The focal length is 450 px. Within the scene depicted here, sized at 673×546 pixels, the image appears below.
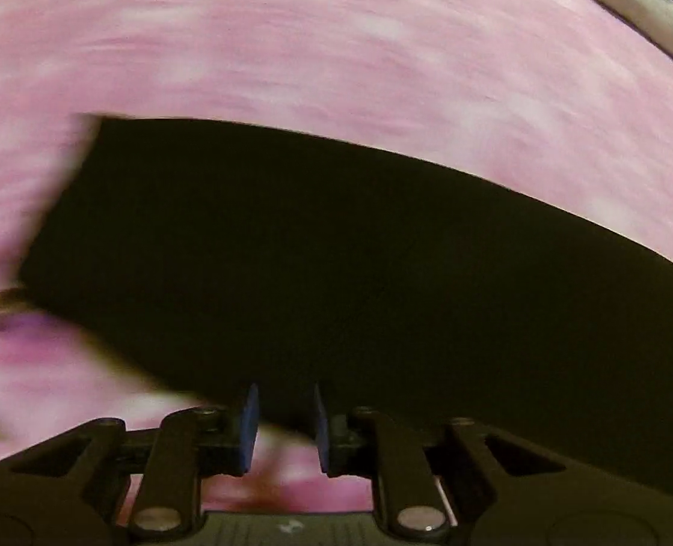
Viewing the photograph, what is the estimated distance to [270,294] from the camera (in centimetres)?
22.2

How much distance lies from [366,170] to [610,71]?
1.510ft

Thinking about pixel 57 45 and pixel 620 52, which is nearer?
pixel 57 45

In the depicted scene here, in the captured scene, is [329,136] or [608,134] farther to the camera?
[608,134]

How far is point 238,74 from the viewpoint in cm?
29.2

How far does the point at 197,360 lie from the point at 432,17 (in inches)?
14.85

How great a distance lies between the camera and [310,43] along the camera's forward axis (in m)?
0.322

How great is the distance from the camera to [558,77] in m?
0.407

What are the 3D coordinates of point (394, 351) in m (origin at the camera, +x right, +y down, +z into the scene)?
(0.030, 0.040, 0.227)

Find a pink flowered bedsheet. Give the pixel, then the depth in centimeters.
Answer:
[238,31], 31.2 centimeters

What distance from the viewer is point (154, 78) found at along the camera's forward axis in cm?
27.6

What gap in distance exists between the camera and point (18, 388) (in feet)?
0.566

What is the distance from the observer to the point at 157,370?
0.195 m

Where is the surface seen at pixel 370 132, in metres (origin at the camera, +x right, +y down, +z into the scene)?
(0.024, -0.093, 0.290)

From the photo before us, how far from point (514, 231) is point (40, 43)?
38.4cm

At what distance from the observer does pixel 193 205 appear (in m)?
0.231

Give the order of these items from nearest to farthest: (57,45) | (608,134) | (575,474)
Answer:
(575,474) → (57,45) → (608,134)

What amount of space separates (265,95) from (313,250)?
12.4 centimetres
